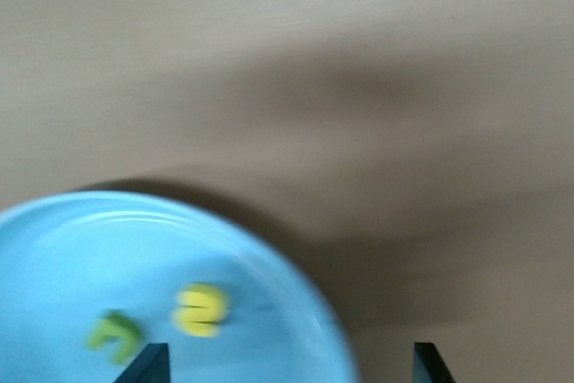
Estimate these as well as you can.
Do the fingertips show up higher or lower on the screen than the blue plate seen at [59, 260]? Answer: Lower
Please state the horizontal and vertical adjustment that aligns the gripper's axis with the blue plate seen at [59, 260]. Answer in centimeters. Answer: Left by 11.0 cm, up by 2.9 cm
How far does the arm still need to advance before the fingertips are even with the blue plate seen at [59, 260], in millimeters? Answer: 32 mm
